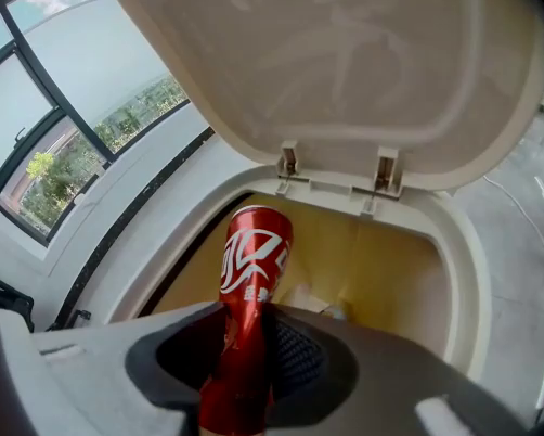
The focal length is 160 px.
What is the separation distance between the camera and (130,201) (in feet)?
3.229

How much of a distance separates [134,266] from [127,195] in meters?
0.599

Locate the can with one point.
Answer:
(251, 272)

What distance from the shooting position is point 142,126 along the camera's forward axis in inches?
46.53

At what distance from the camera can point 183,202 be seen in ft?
3.193

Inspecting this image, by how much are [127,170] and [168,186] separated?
34.8 centimetres

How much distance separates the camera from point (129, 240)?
868mm

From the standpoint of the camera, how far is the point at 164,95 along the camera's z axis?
1.272 meters

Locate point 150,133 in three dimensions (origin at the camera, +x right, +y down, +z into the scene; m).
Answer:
(-0.949, -0.694, 1.011)

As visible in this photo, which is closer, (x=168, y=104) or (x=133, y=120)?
(x=133, y=120)

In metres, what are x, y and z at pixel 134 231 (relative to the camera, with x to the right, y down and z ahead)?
(-0.960, 0.091, 0.911)

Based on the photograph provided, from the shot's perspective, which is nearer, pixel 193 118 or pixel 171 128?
pixel 171 128

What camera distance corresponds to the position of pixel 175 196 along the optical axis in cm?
103.9

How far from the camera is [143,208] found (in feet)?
3.439

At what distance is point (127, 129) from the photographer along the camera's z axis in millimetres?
1063

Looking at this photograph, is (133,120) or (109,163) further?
(133,120)

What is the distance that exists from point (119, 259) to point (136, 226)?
0.274 m

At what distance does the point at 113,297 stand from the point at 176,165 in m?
1.159
